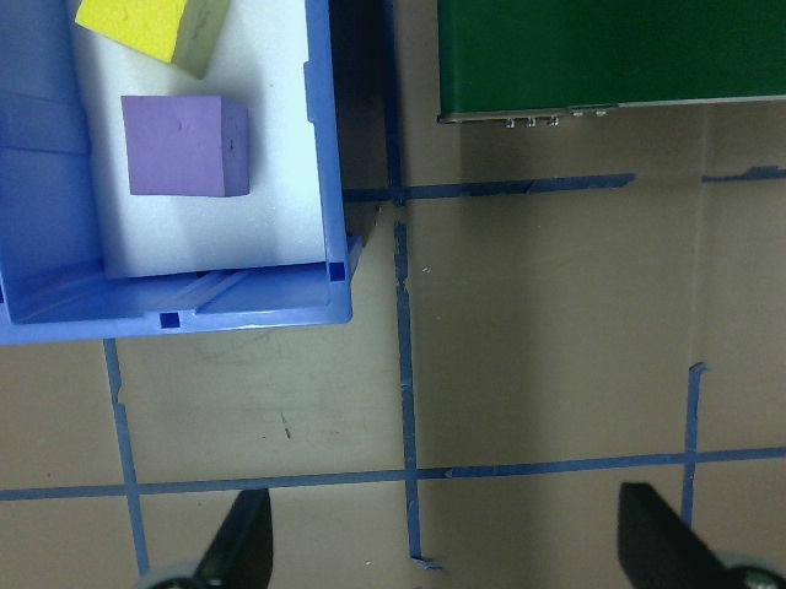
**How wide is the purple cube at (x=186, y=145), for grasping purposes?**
Approximately 77 mm.

